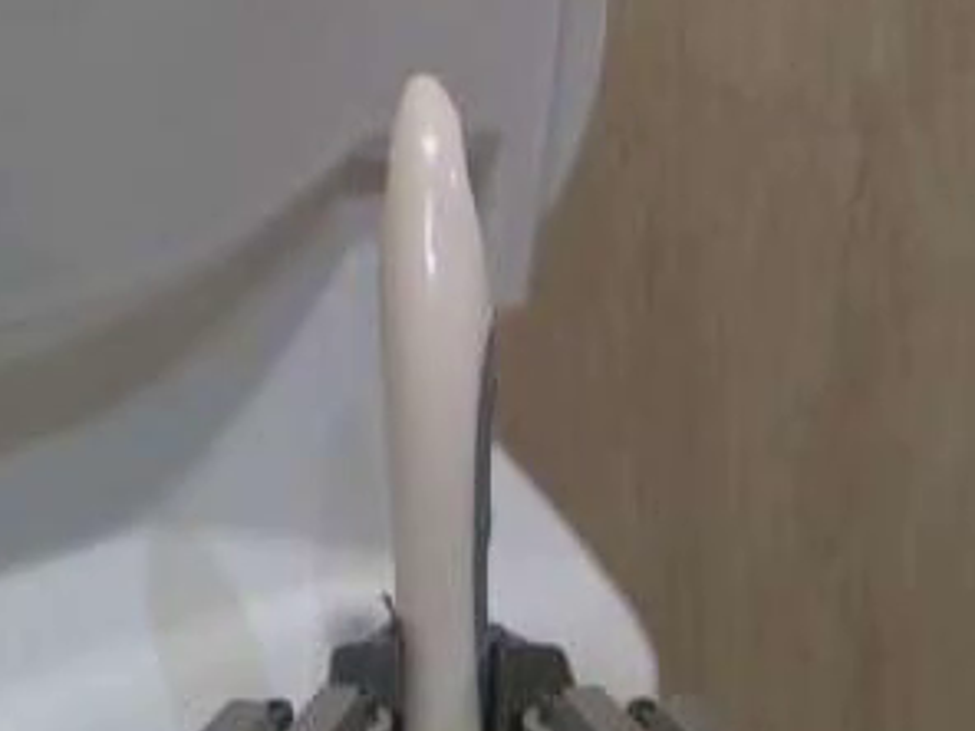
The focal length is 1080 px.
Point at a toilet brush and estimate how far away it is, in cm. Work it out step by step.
Pixel: (436, 426)
Edge pixels: (385, 439), (487, 436)
Size in pixels = √((487 − 385)² + (439 − 436)²) = 102 px
Actual size ≈ 1.9 cm
Depth = focal length × actual size / size in pixels = 1080 × 1.9 / 102 = 20.1 cm
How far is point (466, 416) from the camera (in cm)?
20.3
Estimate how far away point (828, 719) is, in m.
0.583
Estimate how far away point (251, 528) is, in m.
0.304
